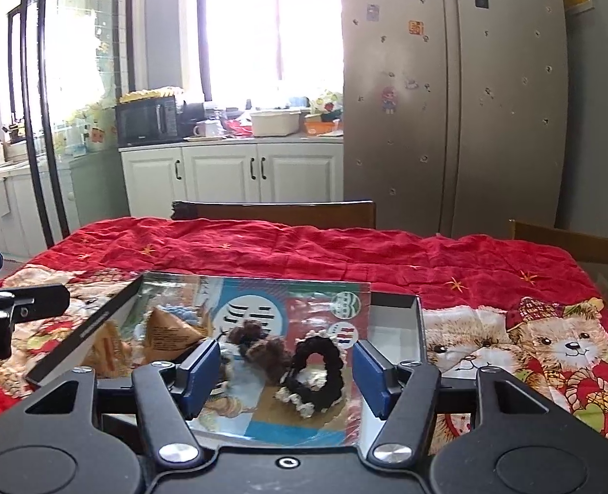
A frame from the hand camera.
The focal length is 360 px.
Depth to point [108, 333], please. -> About 0.3 m from the camera.
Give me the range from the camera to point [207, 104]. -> Point [207, 104] sits about 2.1 m away.
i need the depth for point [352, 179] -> Somewhere near 1.4 m.
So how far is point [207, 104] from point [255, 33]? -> About 0.5 m, straight-line.
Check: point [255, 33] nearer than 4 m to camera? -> Yes
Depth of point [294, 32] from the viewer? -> About 1.9 m from the camera.
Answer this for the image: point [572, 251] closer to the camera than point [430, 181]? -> Yes
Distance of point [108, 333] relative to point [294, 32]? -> About 2.1 m apart.
